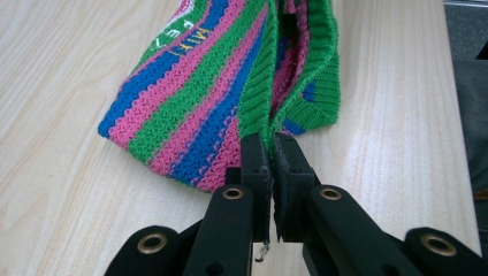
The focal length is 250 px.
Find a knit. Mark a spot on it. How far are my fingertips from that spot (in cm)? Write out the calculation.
Where the fingertips would meet: at (265, 154), depth ≈ 11.4 cm
Knit: at (204, 94), depth ≈ 15.1 cm
Forward = object depth − fingertip depth = 15.1 − 11.4 = 3.7 cm
Right of the fingertips ≈ -3.4 cm
Down from the fingertips ≈ -3.4 cm
Total distance = √(forward² + right² + down²) = √(3.7² + (-3.4)² + (-3.4)²) = 6.1 cm
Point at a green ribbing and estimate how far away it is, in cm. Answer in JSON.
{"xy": [180, 104], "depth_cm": 14.7}
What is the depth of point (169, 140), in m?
0.14
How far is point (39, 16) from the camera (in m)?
0.22
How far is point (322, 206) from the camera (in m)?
0.06
